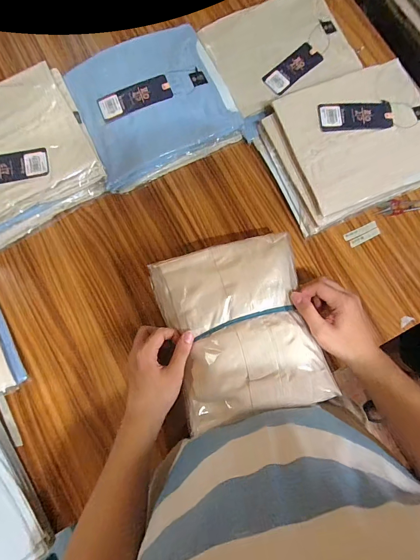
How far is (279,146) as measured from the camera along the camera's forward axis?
1.780 feet

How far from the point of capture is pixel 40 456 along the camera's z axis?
1.637ft

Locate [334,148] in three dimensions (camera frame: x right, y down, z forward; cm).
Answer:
(19.4, -20.4, 50.7)

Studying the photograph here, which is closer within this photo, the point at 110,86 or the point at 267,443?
the point at 267,443

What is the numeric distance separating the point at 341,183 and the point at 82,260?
0.443 metres

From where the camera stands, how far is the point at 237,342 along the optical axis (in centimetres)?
44.2

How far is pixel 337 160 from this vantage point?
0.506 m

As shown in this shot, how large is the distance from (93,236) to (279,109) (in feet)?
1.221

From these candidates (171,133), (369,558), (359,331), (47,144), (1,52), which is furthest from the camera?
(1,52)

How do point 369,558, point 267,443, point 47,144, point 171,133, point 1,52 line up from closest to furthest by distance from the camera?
point 369,558 → point 267,443 → point 47,144 → point 171,133 → point 1,52

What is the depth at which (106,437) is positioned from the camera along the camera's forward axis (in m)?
0.503

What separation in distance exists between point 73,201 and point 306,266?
40.7 centimetres

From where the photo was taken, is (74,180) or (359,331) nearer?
(359,331)

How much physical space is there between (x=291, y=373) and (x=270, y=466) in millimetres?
150

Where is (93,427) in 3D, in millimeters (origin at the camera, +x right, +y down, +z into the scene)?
(-182, 230, 508)

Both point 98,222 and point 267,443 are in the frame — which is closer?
point 267,443

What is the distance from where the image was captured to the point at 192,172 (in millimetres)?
594

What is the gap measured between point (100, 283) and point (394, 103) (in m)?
0.565

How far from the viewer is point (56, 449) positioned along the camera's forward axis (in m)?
0.502

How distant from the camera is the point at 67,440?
0.506 meters

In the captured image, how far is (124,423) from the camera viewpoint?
427 mm

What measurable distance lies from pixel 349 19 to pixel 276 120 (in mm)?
339

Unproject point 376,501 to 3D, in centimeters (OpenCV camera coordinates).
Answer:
(12.3, 16.3, 24.0)
